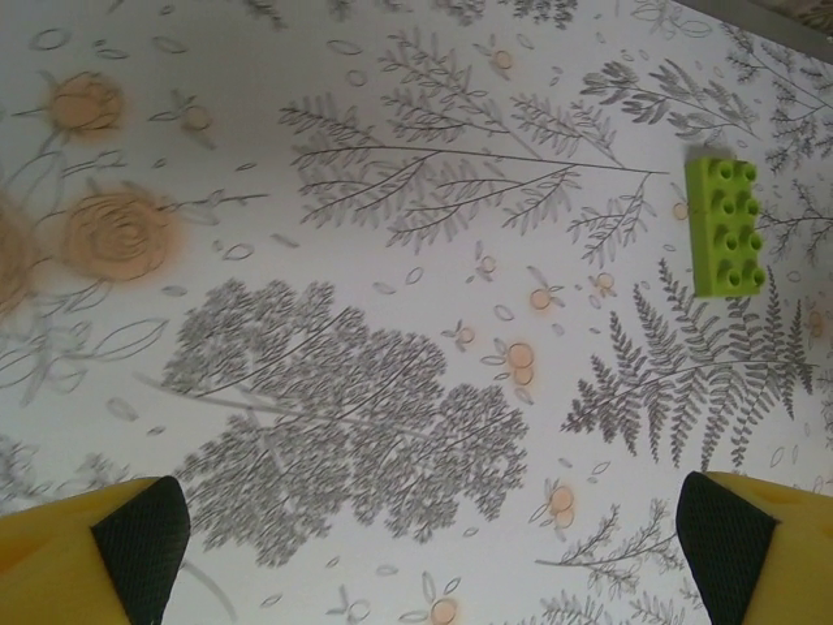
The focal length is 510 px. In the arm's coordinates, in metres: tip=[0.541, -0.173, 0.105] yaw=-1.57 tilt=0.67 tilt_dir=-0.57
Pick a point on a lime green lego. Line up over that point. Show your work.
Lime green lego: pixel (728, 225)
Going straight down, the gripper lands at: (333, 440)
Gap right in the picture: about 0.178 m
Gap up in the picture: about 0.086 m
Picture right, in the arm's axes = (cos(yaw), sin(yaw)) = (cos(-1.57), sin(-1.57)) = (0.001, -1.000)
Picture up, in the arm's axes = (-sin(yaw), cos(yaw)) = (1.000, 0.001)
Move = gap right * picture right + gap up * picture up = 0.178 * (0.001, -1.000) + 0.086 * (1.000, 0.001) = (0.086, -0.178) m
Target = tip + move = (0.541, -0.173) + (0.086, -0.178) = (0.627, -0.351) m
Distance to move = sqrt(0.086^2 + (-0.178)^2) = 0.198 m
Lined up already (within 0.02 m)? 0.198 >= 0.02, so no
